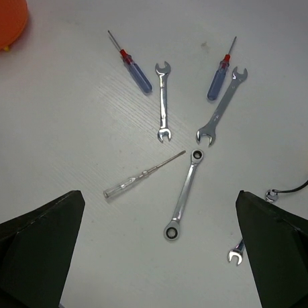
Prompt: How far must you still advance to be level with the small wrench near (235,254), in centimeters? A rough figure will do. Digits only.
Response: 6

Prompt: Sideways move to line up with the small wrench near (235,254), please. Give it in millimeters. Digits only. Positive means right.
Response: 108

